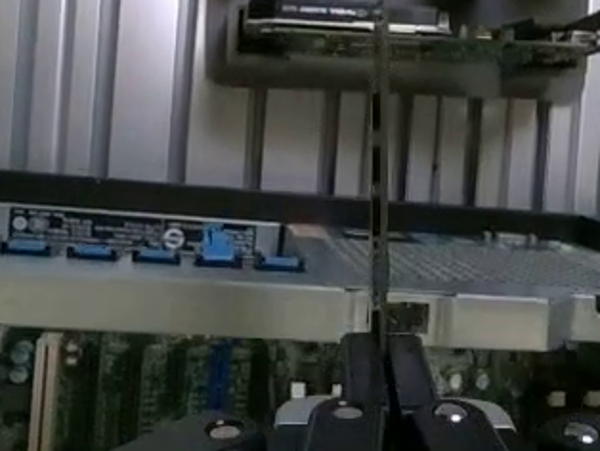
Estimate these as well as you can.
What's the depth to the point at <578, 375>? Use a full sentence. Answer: From where the picture was taken, the point at <578, 375> is about 40.5 centimetres away.
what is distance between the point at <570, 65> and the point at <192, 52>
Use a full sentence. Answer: A straight line from the point at <570, 65> to the point at <192, 52> would be 19.1 centimetres long.
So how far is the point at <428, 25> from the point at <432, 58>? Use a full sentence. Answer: A string stretched from the point at <428, 25> to the point at <432, 58> would measure 4.9 centimetres.
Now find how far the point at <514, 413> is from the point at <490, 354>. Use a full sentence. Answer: The direct distance between the point at <490, 354> and the point at <514, 413> works out to 3.5 centimetres.
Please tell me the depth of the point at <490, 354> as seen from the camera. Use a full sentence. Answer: Looking through the camera, the point at <490, 354> is about 40.3 centimetres away.
